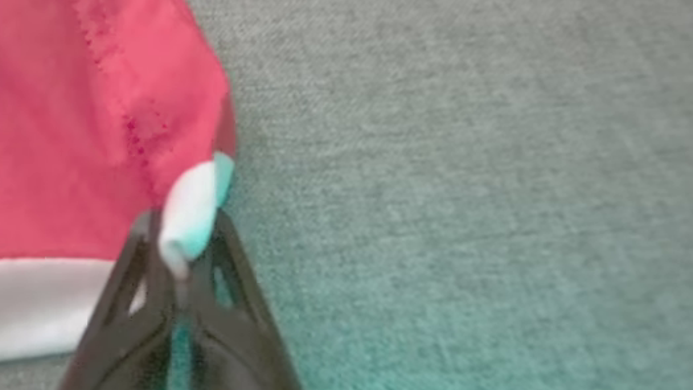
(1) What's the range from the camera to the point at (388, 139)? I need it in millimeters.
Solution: ~121 mm
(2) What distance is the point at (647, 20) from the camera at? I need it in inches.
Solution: ~5.8 in
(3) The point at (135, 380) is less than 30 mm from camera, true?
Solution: no
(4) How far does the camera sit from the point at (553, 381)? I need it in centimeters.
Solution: ~10.6 cm
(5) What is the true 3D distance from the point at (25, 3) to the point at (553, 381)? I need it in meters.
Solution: ~0.102 m
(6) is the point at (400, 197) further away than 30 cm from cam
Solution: no
